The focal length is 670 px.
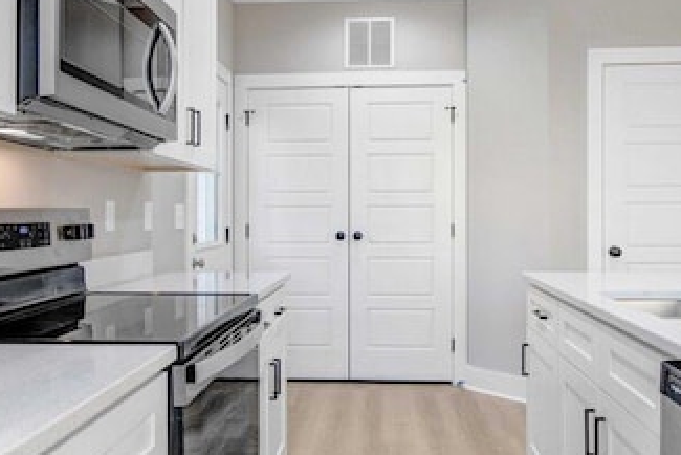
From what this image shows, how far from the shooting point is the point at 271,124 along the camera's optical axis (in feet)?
15.3

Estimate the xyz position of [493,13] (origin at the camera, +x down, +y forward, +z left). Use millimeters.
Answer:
(-1395, 4337, -998)

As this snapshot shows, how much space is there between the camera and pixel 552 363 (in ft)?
7.87

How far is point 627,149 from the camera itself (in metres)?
4.01

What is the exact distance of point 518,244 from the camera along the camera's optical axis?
13.9 feet

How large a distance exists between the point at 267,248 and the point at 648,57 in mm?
2726

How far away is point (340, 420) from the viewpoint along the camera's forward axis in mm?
3771

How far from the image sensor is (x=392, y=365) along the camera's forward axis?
4650 millimetres

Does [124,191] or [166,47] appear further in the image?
[124,191]

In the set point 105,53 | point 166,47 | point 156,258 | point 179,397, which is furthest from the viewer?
point 156,258

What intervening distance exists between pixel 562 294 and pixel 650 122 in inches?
88.5

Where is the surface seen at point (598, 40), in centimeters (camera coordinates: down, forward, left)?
(-112, 400, -155)

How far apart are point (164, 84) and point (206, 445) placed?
104 cm

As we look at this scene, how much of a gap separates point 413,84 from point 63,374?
382 centimetres

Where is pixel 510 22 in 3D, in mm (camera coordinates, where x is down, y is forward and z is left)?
(-1312, 4244, -1083)

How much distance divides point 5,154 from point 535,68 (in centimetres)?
319

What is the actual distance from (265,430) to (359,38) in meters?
3.07

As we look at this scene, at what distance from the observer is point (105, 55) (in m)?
1.57

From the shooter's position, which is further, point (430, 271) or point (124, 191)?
point (430, 271)

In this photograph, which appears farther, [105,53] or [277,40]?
[277,40]

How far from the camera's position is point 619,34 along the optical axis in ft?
13.1

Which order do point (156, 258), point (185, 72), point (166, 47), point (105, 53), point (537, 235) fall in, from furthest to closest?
point (537, 235) → point (156, 258) → point (185, 72) → point (166, 47) → point (105, 53)

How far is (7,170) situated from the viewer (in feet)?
6.08
